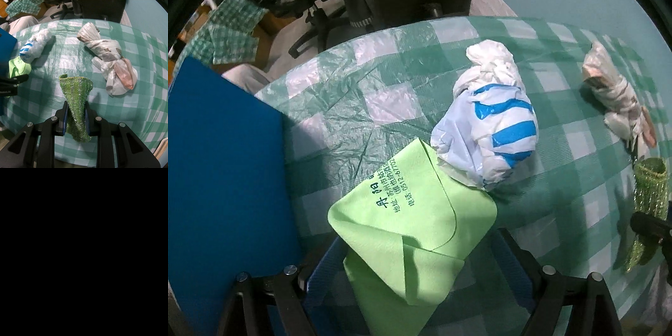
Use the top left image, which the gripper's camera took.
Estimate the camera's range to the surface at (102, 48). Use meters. Roughly 0.118 m.
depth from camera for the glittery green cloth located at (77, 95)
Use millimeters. Roughly 96 mm.
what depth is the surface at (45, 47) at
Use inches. Roughly 6.6 in.
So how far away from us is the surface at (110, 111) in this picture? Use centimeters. Roughly 14.3 cm.
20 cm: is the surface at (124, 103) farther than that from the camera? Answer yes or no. No.
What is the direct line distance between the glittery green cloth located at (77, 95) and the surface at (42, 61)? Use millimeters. Roughly 131 mm.
